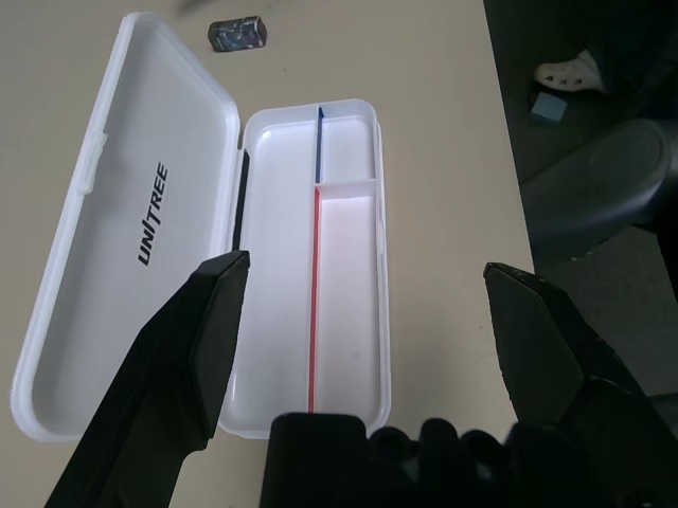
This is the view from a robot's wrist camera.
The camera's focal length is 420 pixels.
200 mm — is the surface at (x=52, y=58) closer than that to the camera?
no
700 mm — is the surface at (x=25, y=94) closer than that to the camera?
yes
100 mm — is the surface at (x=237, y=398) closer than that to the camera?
no
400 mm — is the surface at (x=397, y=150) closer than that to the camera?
yes
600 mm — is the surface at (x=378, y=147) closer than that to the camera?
yes
